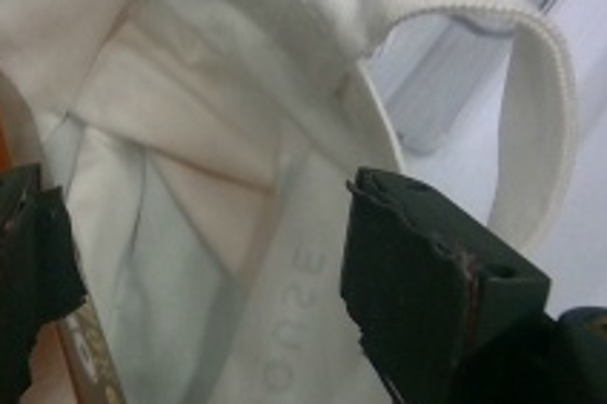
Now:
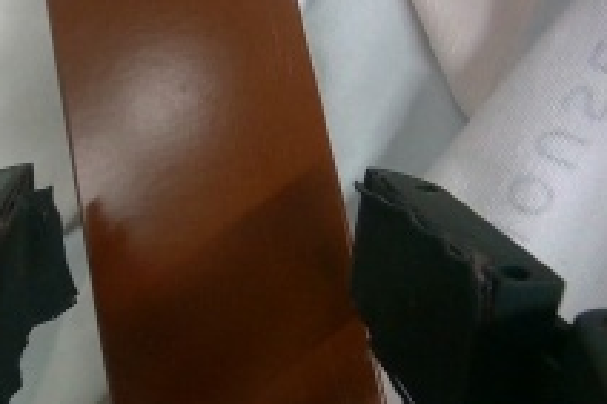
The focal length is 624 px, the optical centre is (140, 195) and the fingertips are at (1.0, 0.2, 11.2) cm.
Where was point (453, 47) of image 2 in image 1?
[234, 261]
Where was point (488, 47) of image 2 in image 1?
[252, 256]
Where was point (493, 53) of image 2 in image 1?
[258, 261]
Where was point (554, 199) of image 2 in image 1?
[292, 375]
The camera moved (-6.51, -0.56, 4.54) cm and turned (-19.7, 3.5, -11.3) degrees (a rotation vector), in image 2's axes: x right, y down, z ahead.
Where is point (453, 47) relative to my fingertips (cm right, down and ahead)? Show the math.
In image 1: (234, 261)
Lens distortion: small
Without the rotation = (234, 261) rotated by (19.7, -3.5, 11.3) degrees = (203, 59)
Shift in x = 203 − 453 = -250 px
Pixels from centre = 203 − 140 = 63 px
Depth = (focal length × move right − pixels from centre × move ahead) / shift = (624 × (-6.51) − 63 × 4.54) / (-250) = (-4062.24 − 286.02) / (-250) = -4348.26 / (-250) = 17.4 cm
Right of the camera = (x − centre x) × depth / focal length = (453 − 140) × 17.4 / 624 = 8.7 cm
Down from the camera = (y − centre y) × depth / focal length = (47 − 195) × 17.4 / 624 = -4.1 cm
From the fingertips = (right, down, depth) − fingertips = (8.7, -4.1, 17.4) − (1.0, 0.2, 11.2) = (7.7, -4.3, 6.2) cm
If I closed now, would that point be between the fingertips? no
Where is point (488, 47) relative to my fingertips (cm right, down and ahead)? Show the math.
In image 1: (252, 256)
Lens distortion: small
Without the rotation = (252, 256) rotated by (19.7, -3.5, 11.3) degrees = (222, 57)
Shift in x = 222 − 488 = -266 px
Pixels from centre = 222 − 140 = 82 px
Depth = (focal length × move right − pixels from centre × move ahead) / shift = (624 × (-6.51) − 82 × 4.54) / (-266) = (-4062.24 − 372.28) / (-266) = -4434.52 / (-266) = 16.7 cm
Right of the camera = (x − centre x) × depth / focal length = (488 − 140) × 16.7 / 624 = 9.3 cm
Down from the camera = (y − centre y) × depth / focal length = (47 − 195) × 16.7 / 624 = -4.0 cm
From the fingertips = (right, down, depth) − fingertips = (9.3, -4.0, 16.7) − (1.0, 0.2, 11.2) = (8.3, -4.2, 5.5) cm
If I closed now, would that point be between the fingertips? no
